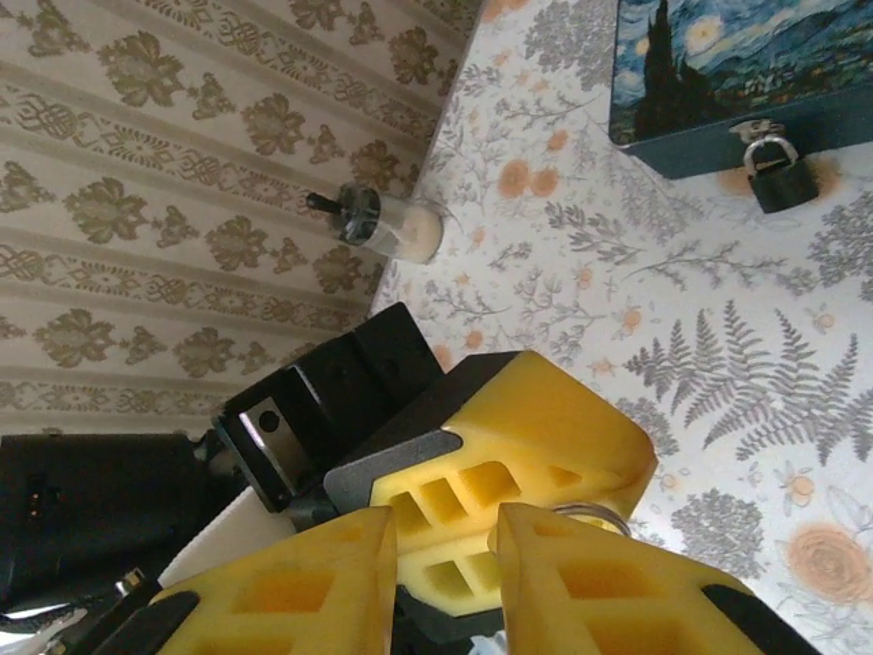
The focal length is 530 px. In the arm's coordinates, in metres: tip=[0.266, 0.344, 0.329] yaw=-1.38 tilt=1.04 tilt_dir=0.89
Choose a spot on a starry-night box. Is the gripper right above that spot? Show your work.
Starry-night box: at (708, 75)
Going straight down, the gripper lands at: (855, 488)
Offset right in the picture ≈ -0.009 m
Offset up in the picture ≈ 0.239 m
Picture right, in the arm's axes = (cos(yaw), sin(yaw)) = (cos(-1.38), sin(-1.38)) = (0.190, -0.982)
Picture up, in the arm's axes = (-sin(yaw), cos(yaw)) = (0.982, 0.190)
Move = offset right · picture right + offset up · picture up = -0.009 · (0.190, -0.982) + 0.239 · (0.982, 0.190) = (0.233, 0.054) m
New position = tip + move = (0.266, 0.344) + (0.233, 0.054) = (0.499, 0.398) m
Distance to move = √(0.233² + 0.054²) = 0.239 m
Lined up (within 0.02 m)? 0.239 ≥ 0.02, so no
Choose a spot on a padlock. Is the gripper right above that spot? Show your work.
Padlock: at (780, 178)
Going straight down, the gripper lands at: (855, 488)
Offset right in the picture ≈ 0.005 m (as if seen from straight overhead; perspective puts the point's pixel left of the landing spot)
Offset up in the picture ≈ 0.183 m
Picture right, in the arm's axes = (cos(yaw), sin(yaw)) = (cos(-1.38), sin(-1.38)) = (0.190, -0.982)
Picture up, in the arm's axes = (-sin(yaw), cos(yaw)) = (0.982, 0.190)
Move = offset right · picture right + offset up · picture up = 0.005 · (0.190, -0.982) + 0.183 · (0.982, 0.190) = (0.181, 0.030) m
New position = tip + move = (0.266, 0.344) + (0.181, 0.030) = (0.447, 0.374) m
Distance to move = √(0.181² + 0.030²) = 0.183 m
Lined up (within 0.02 m)? 0.183 ≥ 0.02, so no
